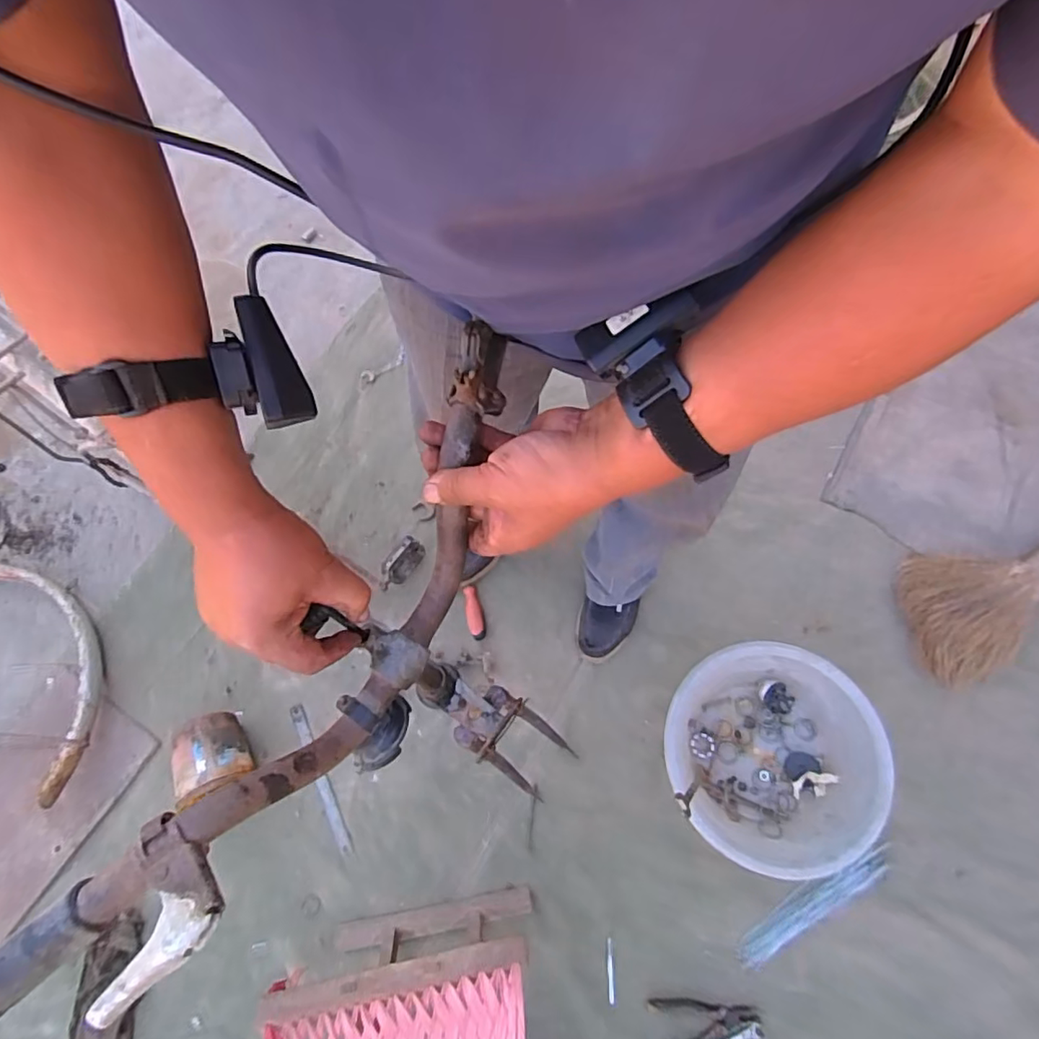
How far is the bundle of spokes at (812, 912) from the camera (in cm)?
88.0
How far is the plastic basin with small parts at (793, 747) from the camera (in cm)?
95.3
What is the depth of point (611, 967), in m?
0.88
